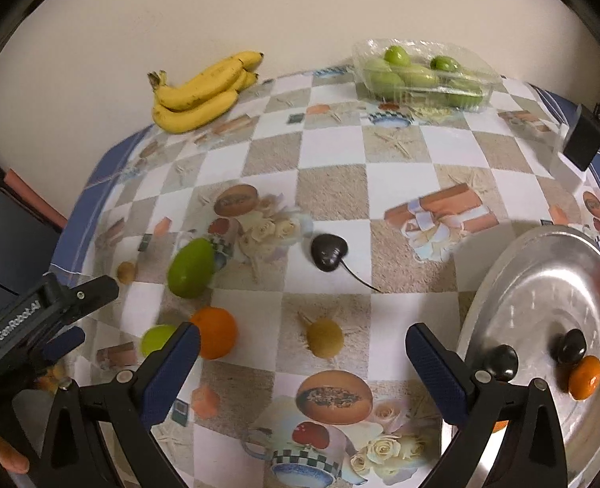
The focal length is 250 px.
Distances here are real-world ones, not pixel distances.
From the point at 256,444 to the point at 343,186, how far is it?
22.9 centimetres

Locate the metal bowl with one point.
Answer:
(541, 283)

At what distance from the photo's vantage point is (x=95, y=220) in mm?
350

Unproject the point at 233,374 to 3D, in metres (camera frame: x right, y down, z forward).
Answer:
(-0.053, 0.103, 0.167)

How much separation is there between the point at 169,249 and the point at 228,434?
197 mm

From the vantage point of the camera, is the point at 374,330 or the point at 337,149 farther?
the point at 337,149

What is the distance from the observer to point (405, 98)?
0.246 m

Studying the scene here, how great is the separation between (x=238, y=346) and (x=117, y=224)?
0.296 meters

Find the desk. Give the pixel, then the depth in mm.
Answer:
[334,188], 217 mm

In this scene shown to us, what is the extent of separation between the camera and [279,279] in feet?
0.636

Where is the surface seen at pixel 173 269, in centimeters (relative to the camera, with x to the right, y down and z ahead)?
(-10.7, 2.1, 18.6)

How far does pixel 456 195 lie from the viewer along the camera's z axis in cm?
18.2

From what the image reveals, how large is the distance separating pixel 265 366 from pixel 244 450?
7.5cm

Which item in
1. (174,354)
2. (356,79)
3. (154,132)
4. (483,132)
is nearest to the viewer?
(174,354)

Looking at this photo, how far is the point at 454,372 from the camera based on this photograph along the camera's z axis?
62mm

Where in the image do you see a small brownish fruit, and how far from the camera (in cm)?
(325, 338), 14.4 cm

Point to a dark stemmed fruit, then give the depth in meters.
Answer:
(329, 252), 0.172 meters

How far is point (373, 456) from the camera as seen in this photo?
113mm

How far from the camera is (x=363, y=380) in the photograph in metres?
0.143

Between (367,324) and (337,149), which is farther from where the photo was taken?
(337,149)

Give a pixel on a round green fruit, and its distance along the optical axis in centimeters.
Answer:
(156, 338), 16.3 centimeters

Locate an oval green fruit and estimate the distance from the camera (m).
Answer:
[191,267], 0.188 m

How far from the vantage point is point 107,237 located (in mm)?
305
